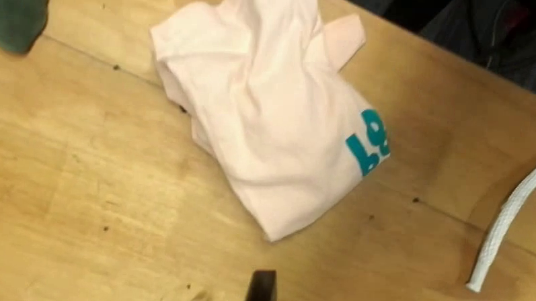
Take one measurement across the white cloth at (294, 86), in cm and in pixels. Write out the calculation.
Physical size ~ 17.3 cm
Endpoints: (199, 144), (358, 48)
Size in the image = sqrt((358 - 199)**2 + (144 - 48)**2) = 186 px
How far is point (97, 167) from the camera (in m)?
0.45
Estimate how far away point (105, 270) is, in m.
0.46
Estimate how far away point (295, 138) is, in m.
0.41
